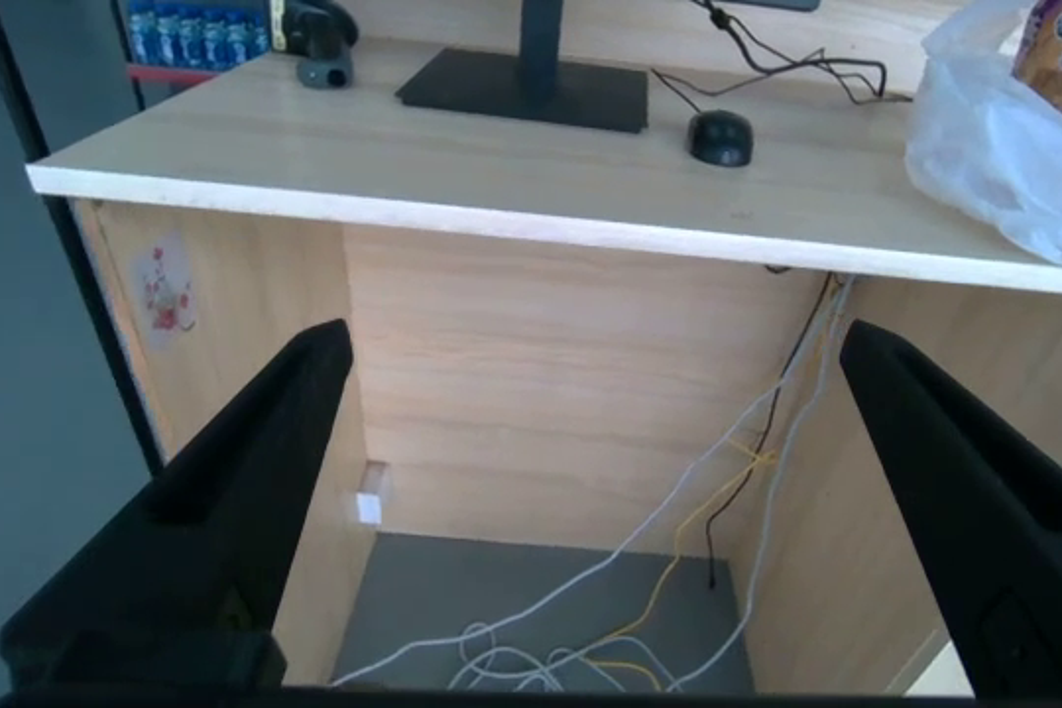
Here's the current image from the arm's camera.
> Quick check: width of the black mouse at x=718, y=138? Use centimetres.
roughly 4.8 cm
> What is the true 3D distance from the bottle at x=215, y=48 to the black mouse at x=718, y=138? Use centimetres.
roughly 152.8 cm
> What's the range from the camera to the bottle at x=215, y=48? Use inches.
roughly 59.5 in
